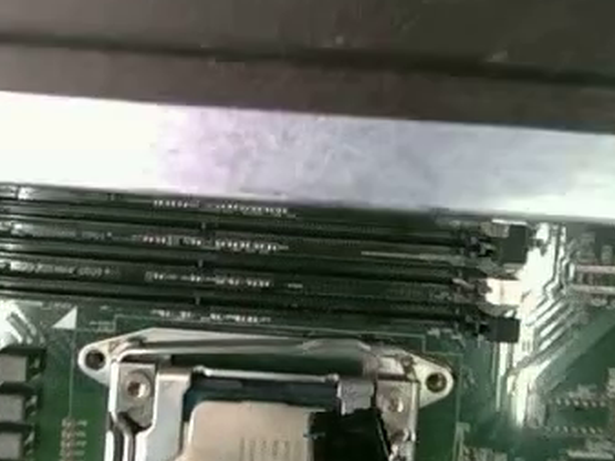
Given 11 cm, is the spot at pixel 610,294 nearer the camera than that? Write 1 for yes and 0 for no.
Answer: 0
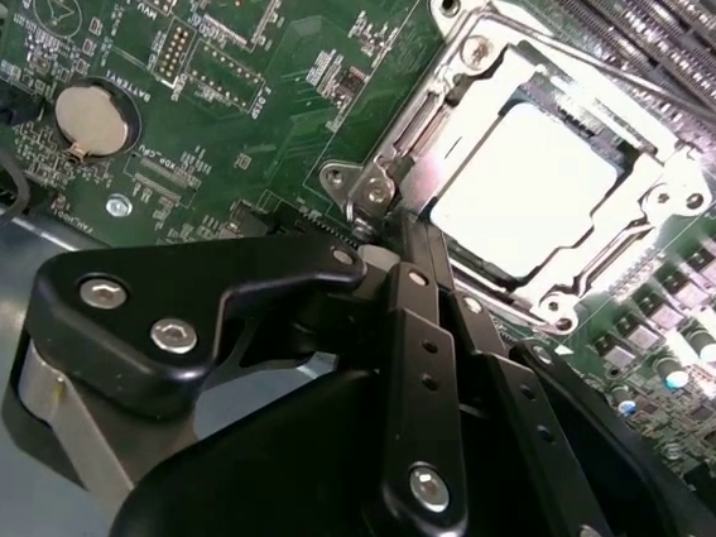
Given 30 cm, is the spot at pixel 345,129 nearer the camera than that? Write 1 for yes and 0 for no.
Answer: 1
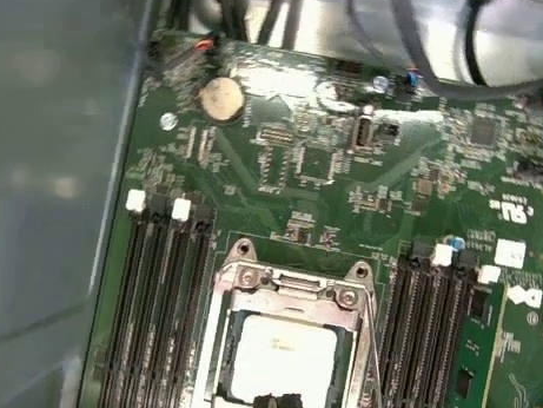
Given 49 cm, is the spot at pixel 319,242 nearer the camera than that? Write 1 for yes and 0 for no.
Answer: 1
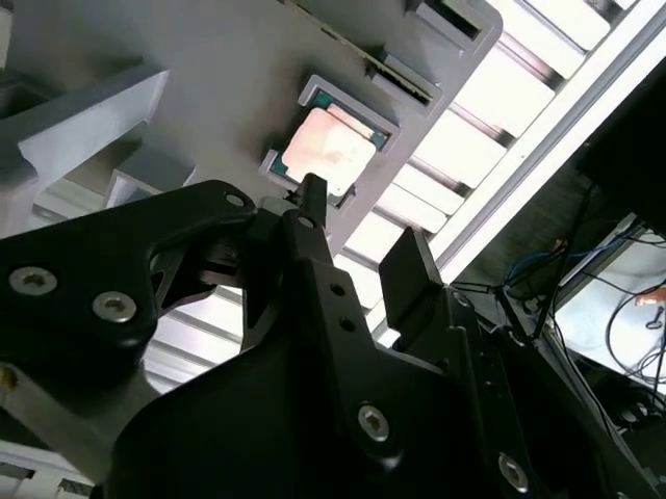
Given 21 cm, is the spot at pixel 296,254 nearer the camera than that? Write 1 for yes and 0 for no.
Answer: 1
